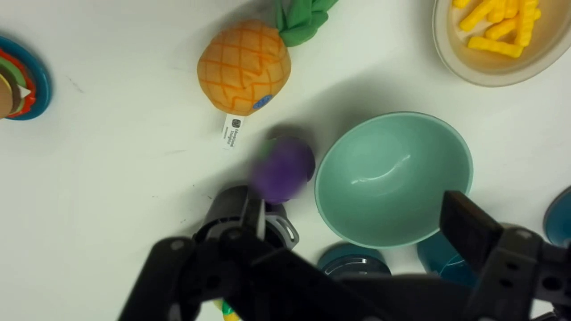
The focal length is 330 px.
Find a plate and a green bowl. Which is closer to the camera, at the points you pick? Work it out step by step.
Plate: at (503, 70), depth ≈ 36.2 cm
Green bowl: at (393, 179), depth ≈ 42.9 cm
Depths: 36.2 < 42.9
Answer: plate
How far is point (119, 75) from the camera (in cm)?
38.3
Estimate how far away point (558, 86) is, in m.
0.40
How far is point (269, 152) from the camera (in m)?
0.38
